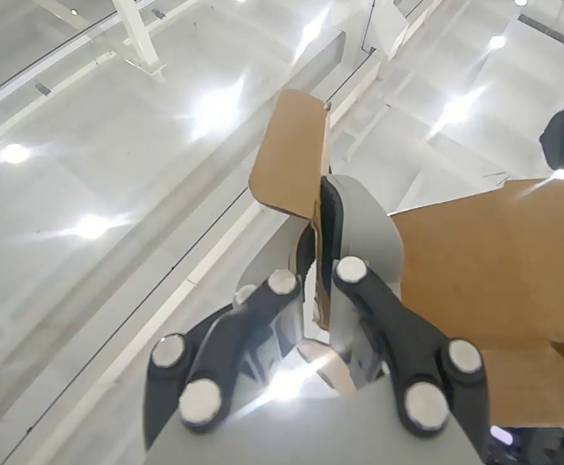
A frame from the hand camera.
**Question:** The spot at <94, 376> to the spot at <297, 70>, how far (m)? Digits only.
**Answer:** 5.10

**Question:** Where along the depth axis is the spot at <65, 276>, counting from the camera (m)? Digits only.
**Answer:** 3.97

**Question:** distance the spot at <65, 276> and the spot at <385, 1>
[m] Digits only.
**Answer:** 5.76

**Question:** Is the spot at <385, 1> less than 9.6 meters out from the lens? Reply YES or NO.
**Answer:** YES.

**Question:** distance camera the spot at <297, 70>
[m] Digits only.
**Answer:** 4.64

